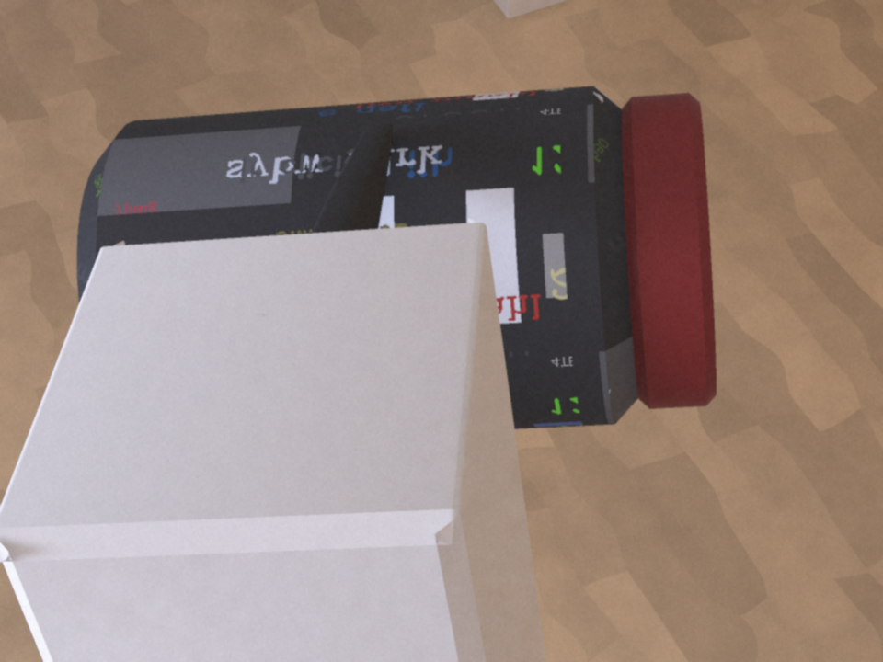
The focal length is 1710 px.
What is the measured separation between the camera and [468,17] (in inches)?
85.45

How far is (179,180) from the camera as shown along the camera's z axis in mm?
320

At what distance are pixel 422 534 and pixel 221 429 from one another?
31 mm

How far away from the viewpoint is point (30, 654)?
1.596 metres

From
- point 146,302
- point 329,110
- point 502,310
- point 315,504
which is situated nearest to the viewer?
point 315,504

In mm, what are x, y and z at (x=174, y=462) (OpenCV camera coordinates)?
(-32, 16, 203)

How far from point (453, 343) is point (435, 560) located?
33mm

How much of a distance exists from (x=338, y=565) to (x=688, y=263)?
0.428ft

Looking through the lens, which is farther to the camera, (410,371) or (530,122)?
(530,122)

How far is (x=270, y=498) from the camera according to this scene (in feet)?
0.642

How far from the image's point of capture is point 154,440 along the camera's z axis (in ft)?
0.678

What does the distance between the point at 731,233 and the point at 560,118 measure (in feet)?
5.493

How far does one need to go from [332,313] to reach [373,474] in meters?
0.032

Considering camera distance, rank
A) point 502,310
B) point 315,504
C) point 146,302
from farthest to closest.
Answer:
point 502,310, point 146,302, point 315,504

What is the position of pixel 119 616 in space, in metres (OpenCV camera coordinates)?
(-0.038, 0.034, 0.202)

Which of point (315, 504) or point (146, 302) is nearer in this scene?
point (315, 504)

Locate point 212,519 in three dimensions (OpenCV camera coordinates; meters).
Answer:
(-0.026, 0.021, 0.194)

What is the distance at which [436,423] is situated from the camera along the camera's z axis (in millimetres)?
202

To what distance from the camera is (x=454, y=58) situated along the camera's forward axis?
2.123 meters

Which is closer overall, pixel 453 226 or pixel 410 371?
pixel 410 371

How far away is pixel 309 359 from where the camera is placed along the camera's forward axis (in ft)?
0.706

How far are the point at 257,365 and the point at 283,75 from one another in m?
1.910

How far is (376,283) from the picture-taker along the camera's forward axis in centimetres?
22.6
